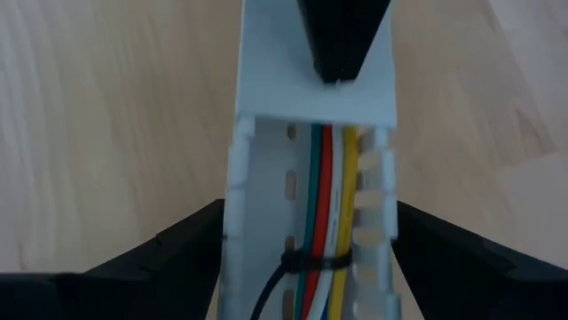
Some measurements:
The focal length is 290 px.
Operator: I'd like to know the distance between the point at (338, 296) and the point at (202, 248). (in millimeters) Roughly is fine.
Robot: 53 millimetres
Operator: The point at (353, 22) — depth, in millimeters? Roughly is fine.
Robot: 79 millimetres
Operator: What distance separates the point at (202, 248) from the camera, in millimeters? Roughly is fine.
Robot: 80 millimetres
